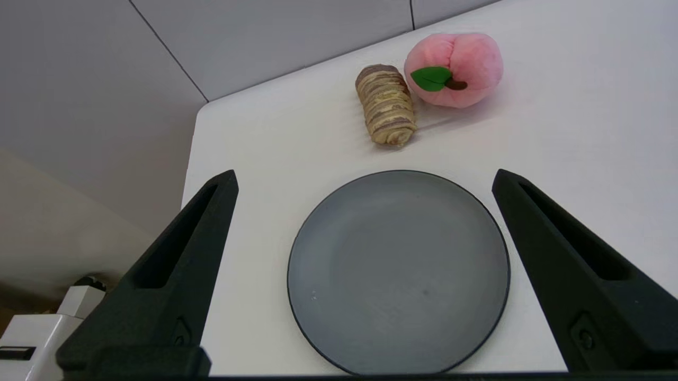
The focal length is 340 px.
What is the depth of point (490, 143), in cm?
41.8
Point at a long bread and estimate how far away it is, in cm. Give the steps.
Position in the image: (385, 104)
Edge pixels: (363, 111), (411, 99)
Span in pixels = sqrt((411 - 363)^2 + (111 - 99)^2) = 49 px
Real span ≈ 6.6 cm
Distance = focal length * real span / span in pixels = 340 * 6.6 / 49 = 45.8 cm
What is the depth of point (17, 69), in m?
0.540
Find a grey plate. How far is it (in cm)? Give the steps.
Position in the image: (398, 270)
Edge pixels: (287, 275), (509, 269)
Span in pixels = sqrt((509 - 287)^2 + (275 - 269)^2) = 222 px
Real span ≈ 22.3 cm
Distance = focal length * real span / span in pixels = 340 * 22.3 / 222 = 34.2 cm
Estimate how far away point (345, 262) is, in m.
0.377
